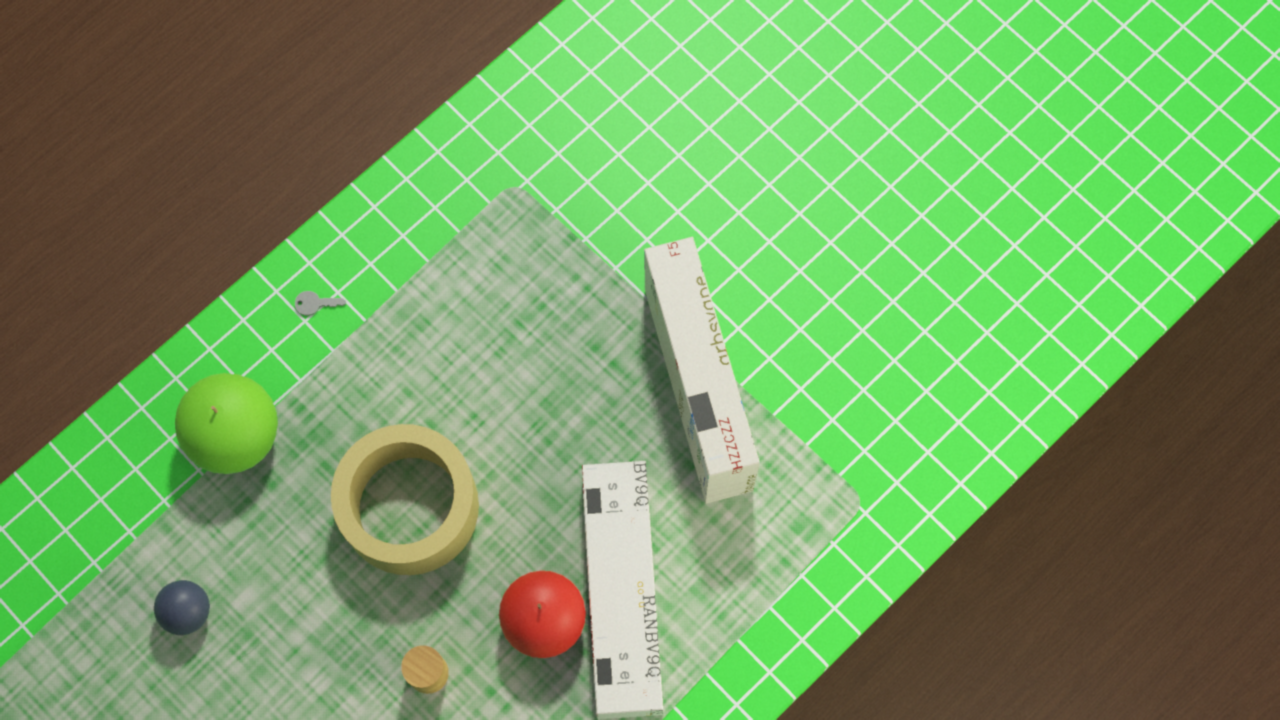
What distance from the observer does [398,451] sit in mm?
1379

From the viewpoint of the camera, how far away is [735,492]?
137.9cm

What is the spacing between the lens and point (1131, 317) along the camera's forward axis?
4.696 feet

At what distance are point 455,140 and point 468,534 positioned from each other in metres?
0.323

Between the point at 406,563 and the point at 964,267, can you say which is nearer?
the point at 406,563

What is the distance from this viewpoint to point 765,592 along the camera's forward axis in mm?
1370

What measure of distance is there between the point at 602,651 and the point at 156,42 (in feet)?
4.099

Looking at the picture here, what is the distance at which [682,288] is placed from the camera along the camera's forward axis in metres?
1.343

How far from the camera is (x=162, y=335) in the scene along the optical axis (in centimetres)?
215.7

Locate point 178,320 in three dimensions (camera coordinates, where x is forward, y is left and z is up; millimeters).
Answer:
(2162, 537, 46)

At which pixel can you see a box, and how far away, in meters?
(621, 590), 1.335 meters

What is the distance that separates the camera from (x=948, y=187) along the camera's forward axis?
1.464 metres

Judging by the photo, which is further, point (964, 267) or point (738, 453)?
point (964, 267)

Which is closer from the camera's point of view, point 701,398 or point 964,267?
point 701,398

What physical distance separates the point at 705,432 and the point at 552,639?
0.182 m

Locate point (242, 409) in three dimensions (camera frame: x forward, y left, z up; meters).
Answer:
(1.346, 0.288, -0.036)

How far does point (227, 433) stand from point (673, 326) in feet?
1.085

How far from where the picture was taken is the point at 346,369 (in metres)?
1.422
